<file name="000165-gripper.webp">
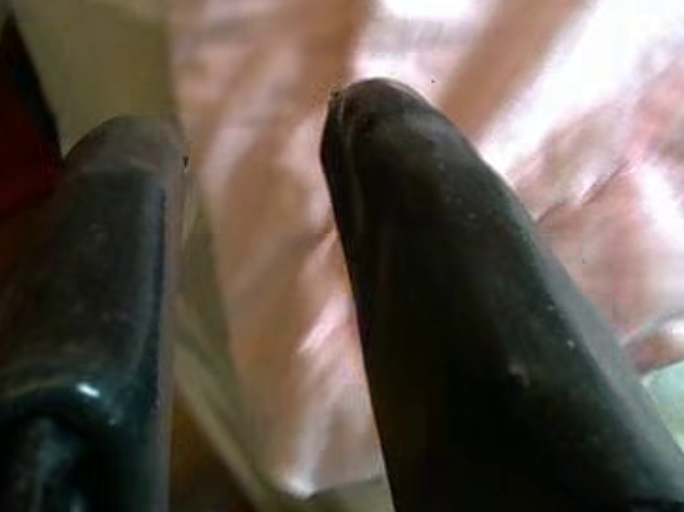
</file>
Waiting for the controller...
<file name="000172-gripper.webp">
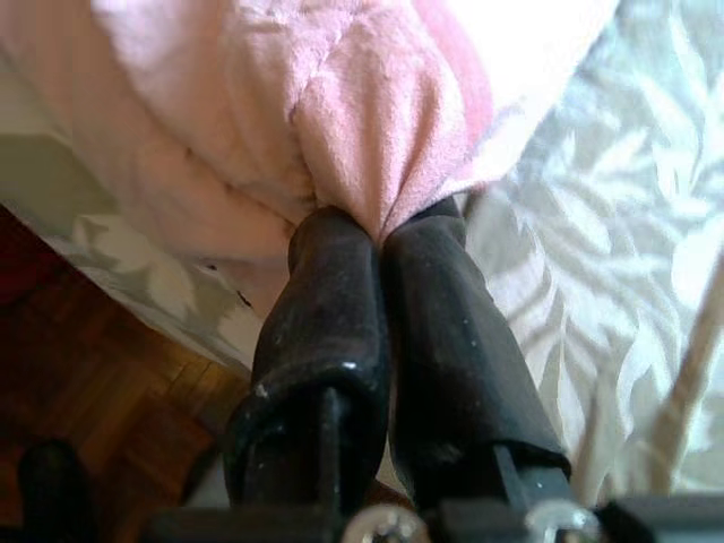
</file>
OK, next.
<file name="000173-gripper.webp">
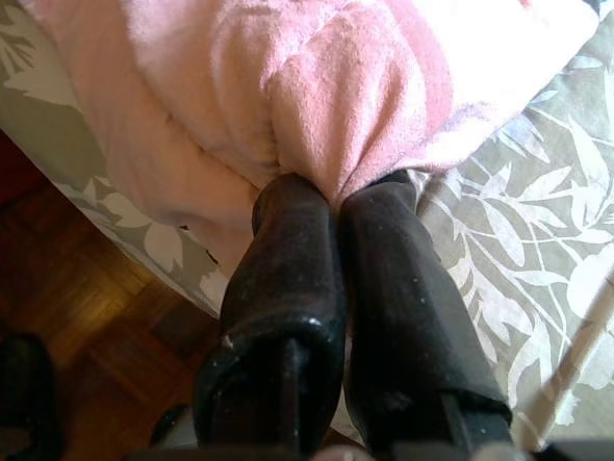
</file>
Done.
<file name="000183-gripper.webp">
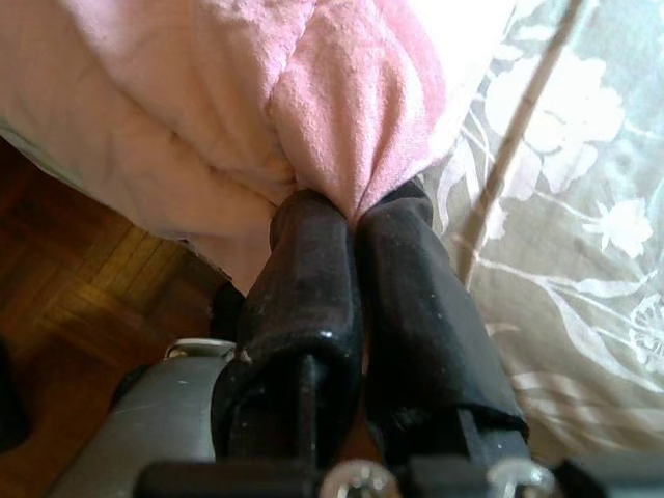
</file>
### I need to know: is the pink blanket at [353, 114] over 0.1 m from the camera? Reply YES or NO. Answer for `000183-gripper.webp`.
NO

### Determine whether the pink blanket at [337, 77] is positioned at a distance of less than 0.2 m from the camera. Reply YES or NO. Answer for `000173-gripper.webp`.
YES

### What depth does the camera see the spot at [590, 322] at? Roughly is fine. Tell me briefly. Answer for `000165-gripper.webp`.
0.07 m, roughly.

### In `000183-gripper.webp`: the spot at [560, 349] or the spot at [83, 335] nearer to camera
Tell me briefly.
I'd say the spot at [560, 349].

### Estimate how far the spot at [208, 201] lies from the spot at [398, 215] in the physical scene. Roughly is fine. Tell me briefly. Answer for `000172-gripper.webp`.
Somewhere around 0.06 m.

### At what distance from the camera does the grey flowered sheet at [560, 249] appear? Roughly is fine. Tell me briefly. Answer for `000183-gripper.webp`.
It's roughly 0.28 m from the lens.

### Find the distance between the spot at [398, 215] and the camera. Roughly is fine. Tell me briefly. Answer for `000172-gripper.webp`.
Roughly 0.07 m.

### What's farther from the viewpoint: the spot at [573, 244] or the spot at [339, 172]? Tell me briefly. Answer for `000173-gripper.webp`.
The spot at [573, 244] is farther.

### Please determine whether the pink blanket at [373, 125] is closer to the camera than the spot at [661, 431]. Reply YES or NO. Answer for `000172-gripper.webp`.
YES

